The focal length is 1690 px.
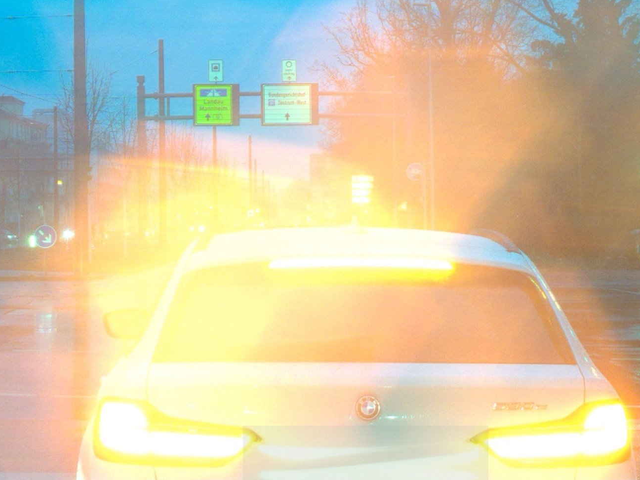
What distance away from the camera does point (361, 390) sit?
4865mm

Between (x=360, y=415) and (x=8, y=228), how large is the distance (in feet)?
133

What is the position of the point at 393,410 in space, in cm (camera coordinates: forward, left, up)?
(486, -21, -48)

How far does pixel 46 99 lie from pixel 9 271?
4.61 m

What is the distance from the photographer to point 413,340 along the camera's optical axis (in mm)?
4899

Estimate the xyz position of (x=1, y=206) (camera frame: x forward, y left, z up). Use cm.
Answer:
(4456, 838, 87)

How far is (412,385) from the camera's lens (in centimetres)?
488

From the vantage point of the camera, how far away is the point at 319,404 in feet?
16.0

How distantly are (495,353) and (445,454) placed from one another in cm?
32

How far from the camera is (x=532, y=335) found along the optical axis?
489cm

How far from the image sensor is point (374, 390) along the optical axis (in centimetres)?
486

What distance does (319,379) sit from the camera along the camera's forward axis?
4.89m

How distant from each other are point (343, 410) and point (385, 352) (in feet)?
0.68

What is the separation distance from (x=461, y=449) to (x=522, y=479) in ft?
0.64

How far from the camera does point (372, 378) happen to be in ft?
16.0

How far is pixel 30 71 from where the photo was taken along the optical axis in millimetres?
44473

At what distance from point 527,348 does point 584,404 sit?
0.24 metres

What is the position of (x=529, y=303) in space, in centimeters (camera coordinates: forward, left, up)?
(488, -60, -18)
